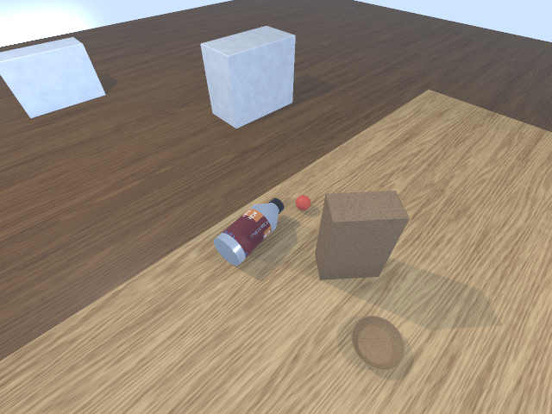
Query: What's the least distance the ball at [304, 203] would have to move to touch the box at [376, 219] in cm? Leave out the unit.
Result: 9.8
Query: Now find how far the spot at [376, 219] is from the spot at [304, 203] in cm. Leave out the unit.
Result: 20.9
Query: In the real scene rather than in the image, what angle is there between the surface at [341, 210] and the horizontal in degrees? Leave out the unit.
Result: 0
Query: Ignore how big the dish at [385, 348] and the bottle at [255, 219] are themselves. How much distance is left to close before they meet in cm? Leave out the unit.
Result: 19.6
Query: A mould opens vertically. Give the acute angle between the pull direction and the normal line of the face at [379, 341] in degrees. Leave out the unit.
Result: 0
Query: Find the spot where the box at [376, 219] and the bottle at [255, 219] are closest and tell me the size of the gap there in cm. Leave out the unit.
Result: 8.1
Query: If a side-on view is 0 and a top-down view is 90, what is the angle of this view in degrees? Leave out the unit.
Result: 47
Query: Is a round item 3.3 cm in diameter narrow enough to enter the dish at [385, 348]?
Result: yes
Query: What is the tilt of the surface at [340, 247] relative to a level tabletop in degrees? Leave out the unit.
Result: 90
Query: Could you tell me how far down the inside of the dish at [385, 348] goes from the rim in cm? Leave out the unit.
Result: 1.0
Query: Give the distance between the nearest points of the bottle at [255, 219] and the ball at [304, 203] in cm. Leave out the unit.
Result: 3.3
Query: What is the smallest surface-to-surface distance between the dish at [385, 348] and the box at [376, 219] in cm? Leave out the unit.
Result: 6.9
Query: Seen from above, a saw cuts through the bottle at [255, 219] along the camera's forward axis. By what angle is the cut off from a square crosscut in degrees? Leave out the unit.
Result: 52
